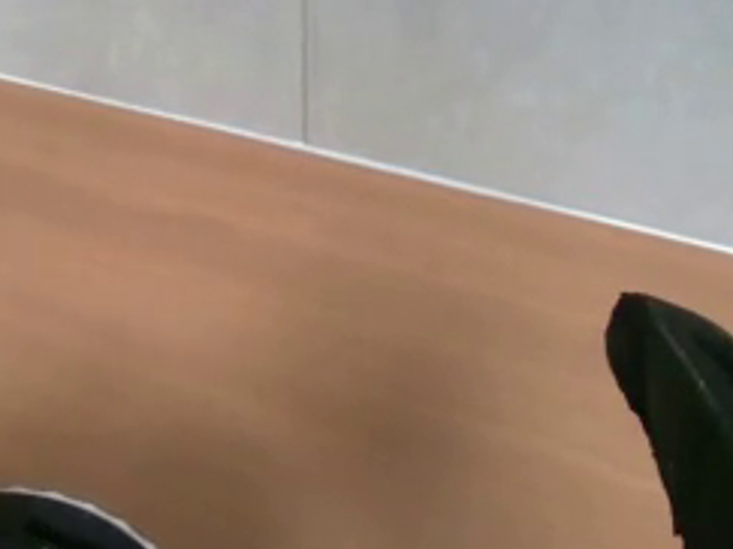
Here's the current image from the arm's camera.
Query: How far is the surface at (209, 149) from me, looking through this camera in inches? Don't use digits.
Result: thirty inches
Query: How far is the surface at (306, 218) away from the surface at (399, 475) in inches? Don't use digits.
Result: nine inches
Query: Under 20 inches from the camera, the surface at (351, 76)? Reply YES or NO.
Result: NO
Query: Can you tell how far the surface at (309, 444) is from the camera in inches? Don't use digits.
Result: twenty-two inches
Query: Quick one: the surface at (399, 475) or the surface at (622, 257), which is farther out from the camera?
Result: the surface at (622, 257)
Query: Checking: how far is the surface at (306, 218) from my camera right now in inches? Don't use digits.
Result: twenty-eight inches
